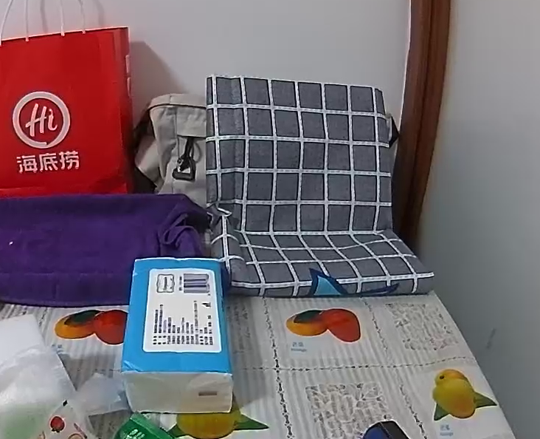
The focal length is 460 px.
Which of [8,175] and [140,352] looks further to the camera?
[8,175]

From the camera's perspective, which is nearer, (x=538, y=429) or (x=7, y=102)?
(x=538, y=429)

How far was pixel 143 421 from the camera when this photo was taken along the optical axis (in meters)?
0.325

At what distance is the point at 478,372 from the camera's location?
1.445 feet

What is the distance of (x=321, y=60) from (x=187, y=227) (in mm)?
386

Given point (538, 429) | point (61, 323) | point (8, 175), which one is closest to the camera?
point (61, 323)

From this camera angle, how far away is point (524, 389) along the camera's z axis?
521mm

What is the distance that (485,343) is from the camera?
62.6 centimetres

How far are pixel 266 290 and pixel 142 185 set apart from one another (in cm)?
29.5

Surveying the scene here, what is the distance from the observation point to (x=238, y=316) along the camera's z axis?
18.81 inches

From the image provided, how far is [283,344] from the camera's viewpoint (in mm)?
446

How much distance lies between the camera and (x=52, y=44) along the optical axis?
0.529 m

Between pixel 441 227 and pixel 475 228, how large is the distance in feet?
0.321

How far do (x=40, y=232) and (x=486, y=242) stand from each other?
2.157ft

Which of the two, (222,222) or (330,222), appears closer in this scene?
(222,222)

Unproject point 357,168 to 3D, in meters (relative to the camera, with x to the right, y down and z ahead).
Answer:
(0.126, -0.074, 0.640)

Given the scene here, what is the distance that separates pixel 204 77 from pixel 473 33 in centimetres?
44.4

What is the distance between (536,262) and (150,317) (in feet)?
1.601

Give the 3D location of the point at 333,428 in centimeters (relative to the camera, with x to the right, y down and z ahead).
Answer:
(6.1, 17.5, 36.2)

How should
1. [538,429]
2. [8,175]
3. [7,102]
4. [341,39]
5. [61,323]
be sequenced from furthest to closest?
[341,39] → [8,175] → [7,102] → [538,429] → [61,323]

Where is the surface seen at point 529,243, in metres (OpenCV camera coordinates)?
(0.355, 0.017, 0.545)

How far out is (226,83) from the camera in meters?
0.578

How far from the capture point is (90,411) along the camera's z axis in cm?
31.3
